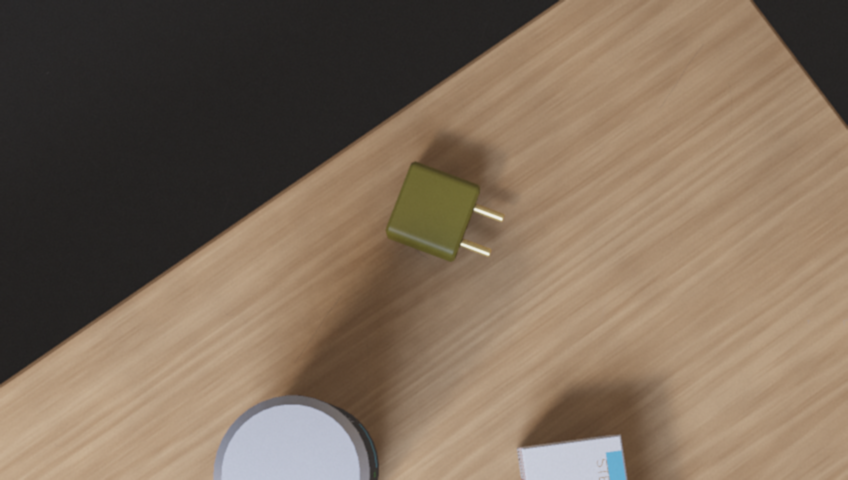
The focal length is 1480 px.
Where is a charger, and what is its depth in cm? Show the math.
Location: (436, 213)
Endpoints: (433, 254), (461, 178)
Span in pixels = sqrt((461 - 433)^2 + (254 - 178)^2) = 81 px
Real span ≈ 4.0 cm
Depth = focal length * real span / span in pixels = 1480 * 4.0 / 81 = 73.1 cm
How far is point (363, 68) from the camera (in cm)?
165.6
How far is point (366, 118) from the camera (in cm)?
164.9
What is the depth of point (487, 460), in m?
0.740
